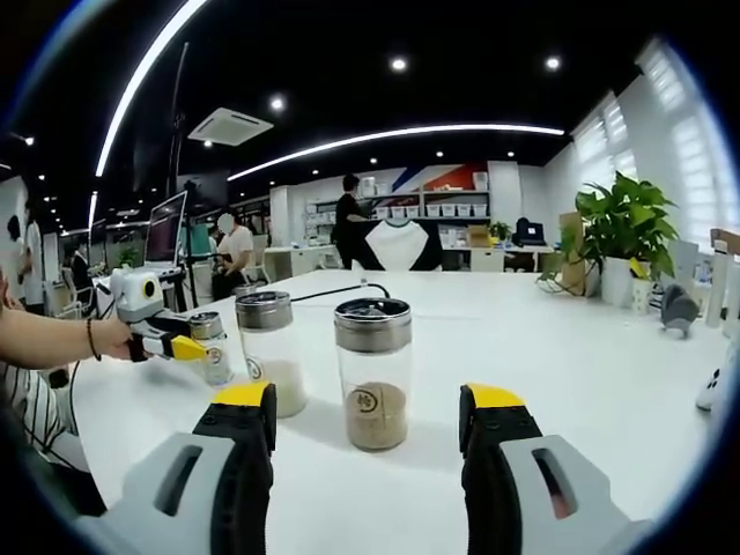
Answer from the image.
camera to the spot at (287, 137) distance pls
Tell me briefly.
3.596 meters.
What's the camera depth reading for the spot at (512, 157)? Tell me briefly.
Depth: 4.097 meters.
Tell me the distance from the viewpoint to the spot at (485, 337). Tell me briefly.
Close to 0.369 meters.
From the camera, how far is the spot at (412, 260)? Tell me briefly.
Maybe 1.195 meters.
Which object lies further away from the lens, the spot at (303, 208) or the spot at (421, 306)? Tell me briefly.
The spot at (303, 208) is further.
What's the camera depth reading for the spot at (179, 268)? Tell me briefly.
0.581 meters from the camera.
